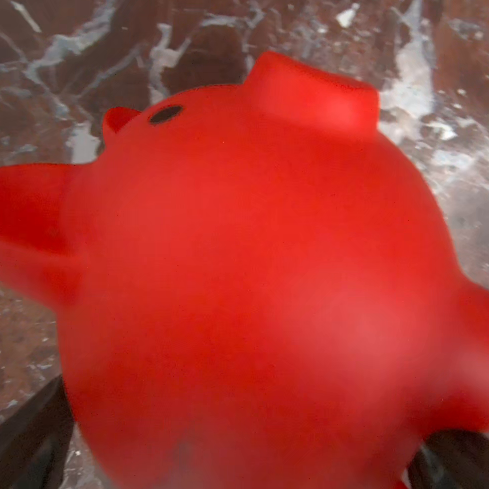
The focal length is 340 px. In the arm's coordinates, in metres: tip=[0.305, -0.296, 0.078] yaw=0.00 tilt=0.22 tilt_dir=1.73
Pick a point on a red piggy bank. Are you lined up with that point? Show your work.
Red piggy bank: at (264, 268)
Where the gripper would land: (238, 278)
Offset right in the image ≈ 0.006 m
Offset up in the image ≈ 0.050 m
Image right, in the arm's axes = (cos(yaw), sin(yaw)) = (cos(0.00), sin(0.00)) = (1.000, 0.000)
Image up, in the arm's axes = (-sin(yaw), cos(yaw)) = (0.000, 1.000)
Move = offset right · image right + offset up · image up = 0.006 · (1.000, 0.000) + 0.050 · (0.000, 1.000) = (0.006, 0.050) m
Target = tip + move = (0.305, -0.296) + (0.006, 0.050) = (0.311, -0.246) m
Length of the move = √(0.006² + 0.050²) = 0.050 m
Lined up (within 0.02 m)? 0.050 ≥ 0.02, so no
